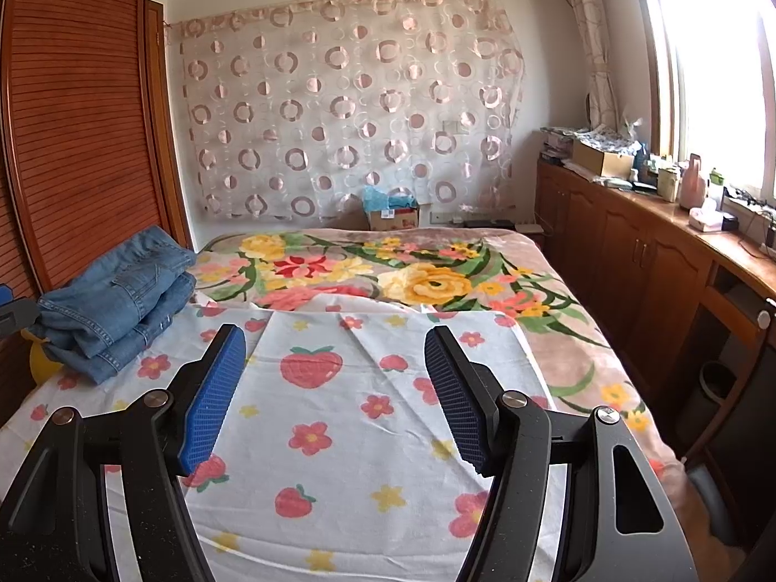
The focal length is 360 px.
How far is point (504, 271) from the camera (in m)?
1.183
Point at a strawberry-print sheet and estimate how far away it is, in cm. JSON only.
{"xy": [336, 476], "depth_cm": 27.0}
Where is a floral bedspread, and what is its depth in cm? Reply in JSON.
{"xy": [441, 272], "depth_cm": 121.7}
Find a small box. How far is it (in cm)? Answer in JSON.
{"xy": [391, 219], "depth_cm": 197.3}
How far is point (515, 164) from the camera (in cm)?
195.9
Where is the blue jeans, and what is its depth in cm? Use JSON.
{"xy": [94, 322], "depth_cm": 39.4}
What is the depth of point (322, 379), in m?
0.407
